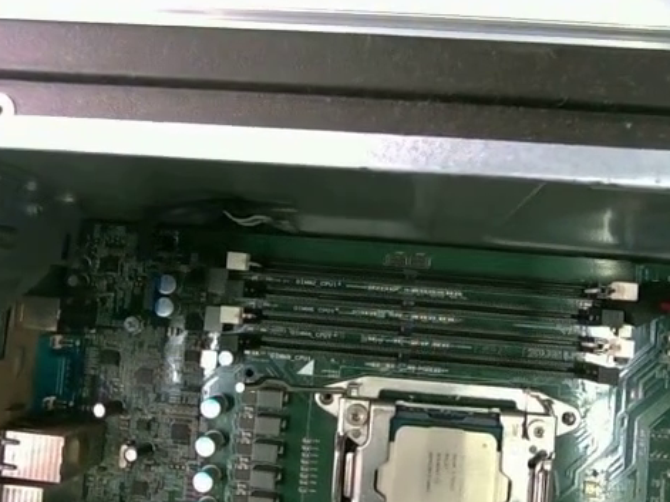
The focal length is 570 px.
the cpu cover at pixel (536, 472) distance from lens: 20 centimetres.
pixel (19, 475) vs pixel (50, 104) closest: Pixel (50, 104).
depth reading for pixel (272, 367): 22 centimetres.
pixel (73, 191) z-depth: 18 centimetres.
pixel (352, 113) depth (from camera): 8 centimetres.
pixel (229, 481) camera distance: 22 centimetres.
